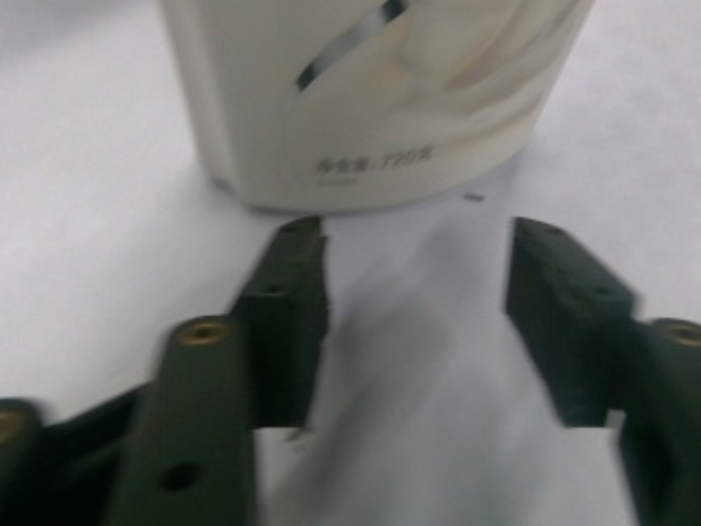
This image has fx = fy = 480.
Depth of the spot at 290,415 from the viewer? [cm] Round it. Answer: 8cm.
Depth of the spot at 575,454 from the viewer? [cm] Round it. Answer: 11cm.
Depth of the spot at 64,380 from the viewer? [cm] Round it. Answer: 12cm.
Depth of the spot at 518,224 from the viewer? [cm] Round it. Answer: 10cm.
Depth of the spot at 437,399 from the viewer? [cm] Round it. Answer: 12cm.
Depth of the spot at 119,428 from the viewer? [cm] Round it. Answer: 7cm.
